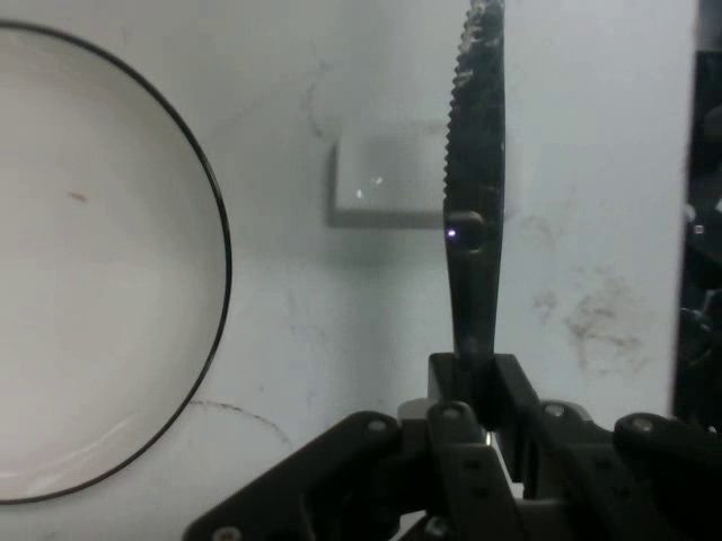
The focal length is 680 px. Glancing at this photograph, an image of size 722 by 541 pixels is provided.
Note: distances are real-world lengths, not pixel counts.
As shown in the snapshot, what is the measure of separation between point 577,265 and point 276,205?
0.402ft

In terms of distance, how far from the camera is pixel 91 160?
0.905 ft

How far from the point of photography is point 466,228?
169 mm

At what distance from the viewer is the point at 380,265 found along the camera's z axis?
276 mm

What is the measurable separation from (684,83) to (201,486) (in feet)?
0.824

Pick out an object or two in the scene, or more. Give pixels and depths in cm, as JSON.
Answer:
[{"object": "plate", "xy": [90, 259], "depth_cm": 27.8}, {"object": "knife", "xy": [475, 147], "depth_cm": 16.7}]

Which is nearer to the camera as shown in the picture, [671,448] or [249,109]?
[671,448]

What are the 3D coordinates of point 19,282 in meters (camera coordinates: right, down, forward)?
(-0.139, 0.005, 0.280)

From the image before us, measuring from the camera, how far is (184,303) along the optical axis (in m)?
0.276

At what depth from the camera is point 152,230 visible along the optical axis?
0.276m

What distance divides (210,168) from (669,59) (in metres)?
0.185

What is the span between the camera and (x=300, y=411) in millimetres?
278

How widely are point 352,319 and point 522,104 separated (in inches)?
4.32

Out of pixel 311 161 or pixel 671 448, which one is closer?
pixel 671 448

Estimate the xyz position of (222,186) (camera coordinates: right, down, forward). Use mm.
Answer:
(-56, -34, 277)

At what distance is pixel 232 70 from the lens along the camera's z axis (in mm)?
275

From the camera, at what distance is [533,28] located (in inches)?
10.70

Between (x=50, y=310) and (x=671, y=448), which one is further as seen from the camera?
(x=50, y=310)
